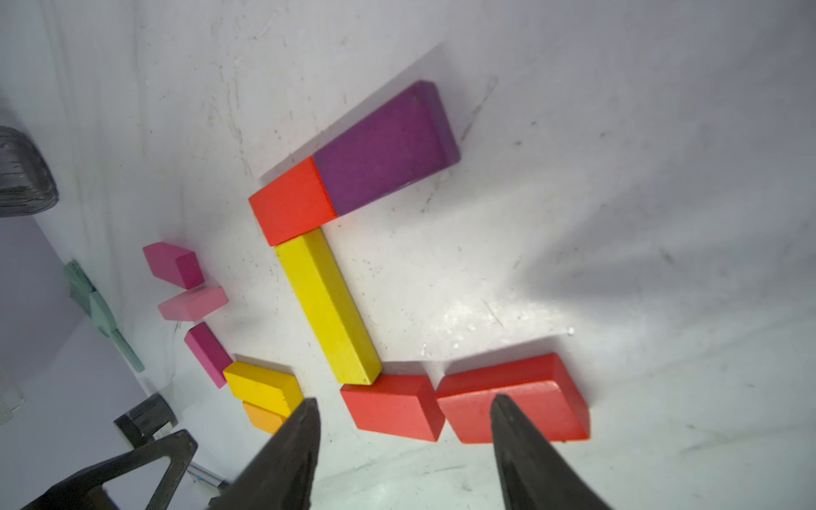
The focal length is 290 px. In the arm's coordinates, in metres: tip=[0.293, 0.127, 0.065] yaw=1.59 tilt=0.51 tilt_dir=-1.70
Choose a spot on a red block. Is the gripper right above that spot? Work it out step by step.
Red block: pixel (395, 406)
Spot straight below the gripper: (458, 322)
Gap right in the picture: about -0.027 m
Gap up in the picture: about -0.054 m
Picture right, in the arm's axes = (cos(yaw), sin(yaw)) = (cos(1.59), sin(1.59)) = (-0.019, 1.000)
Picture up, in the arm's axes = (-sin(yaw), cos(yaw)) = (-1.000, -0.019)
Move = gap right * picture right + gap up * picture up = -0.027 * (-0.019, 1.000) + (-0.054) * (-1.000, -0.019) = (0.055, -0.026) m
New position = tip + move = (0.293, 0.127) + (0.055, -0.026) = (0.348, 0.101) m
Length of the move = sqrt(0.055^2 + (-0.026)^2) = 0.061 m
Lined up (within 0.02 m)? 0.061 >= 0.02, so no
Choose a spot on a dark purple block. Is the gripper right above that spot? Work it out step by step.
Dark purple block: pixel (398, 145)
Spot straight below the gripper: (458, 322)
Gap right in the picture: about -0.024 m
Gap up in the picture: about 0.075 m
Picture right, in the arm's axes = (cos(yaw), sin(yaw)) = (cos(1.59), sin(1.59)) = (-0.019, 1.000)
Picture up, in the arm's axes = (-sin(yaw), cos(yaw)) = (-1.000, -0.019)
Move = gap right * picture right + gap up * picture up = -0.024 * (-0.019, 1.000) + 0.075 * (-1.000, -0.019) = (-0.075, -0.025) m
New position = tip + move = (0.293, 0.127) + (-0.075, -0.025) = (0.218, 0.102) m
Length of the move = sqrt((-0.075)^2 + (-0.025)^2) = 0.079 m
Lined up (within 0.02 m)? 0.079 >= 0.02, so no
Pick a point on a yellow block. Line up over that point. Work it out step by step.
Yellow block: pixel (304, 253)
Spot straight below the gripper: (458, 322)
Gap right in the picture: about -0.083 m
Gap up in the picture: about 0.022 m
Picture right, in the arm's axes = (cos(yaw), sin(yaw)) = (cos(1.59), sin(1.59)) = (-0.019, 1.000)
Picture up, in the arm's axes = (-sin(yaw), cos(yaw)) = (-1.000, -0.019)
Move = gap right * picture right + gap up * picture up = -0.083 * (-0.019, 1.000) + 0.022 * (-1.000, -0.019) = (-0.020, -0.083) m
New position = tip + move = (0.293, 0.127) + (-0.020, -0.083) = (0.273, 0.044) m
Length of the move = sqrt((-0.020)^2 + (-0.083)^2) = 0.085 m
Already lined up (within 0.02 m)? 0.085 >= 0.02, so no
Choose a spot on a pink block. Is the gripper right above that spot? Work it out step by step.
Pink block: pixel (171, 261)
Spot straight below the gripper: (458, 322)
Gap right in the picture: about -0.243 m
Gap up in the picture: about -0.018 m, after correcting for the viewing angle (in raw pixels, the point is above the landing spot)
Picture right, in the arm's axes = (cos(yaw), sin(yaw)) = (cos(1.59), sin(1.59)) = (-0.019, 1.000)
Picture up, in the arm's axes = (-sin(yaw), cos(yaw)) = (-1.000, -0.019)
Move = gap right * picture right + gap up * picture up = -0.243 * (-0.019, 1.000) + (-0.018) * (-1.000, -0.019) = (0.023, -0.243) m
New position = tip + move = (0.293, 0.127) + (0.023, -0.243) = (0.316, -0.116) m
Length of the move = sqrt(0.023^2 + (-0.243)^2) = 0.244 m
Lined up (within 0.02 m)? 0.244 >= 0.02, so no
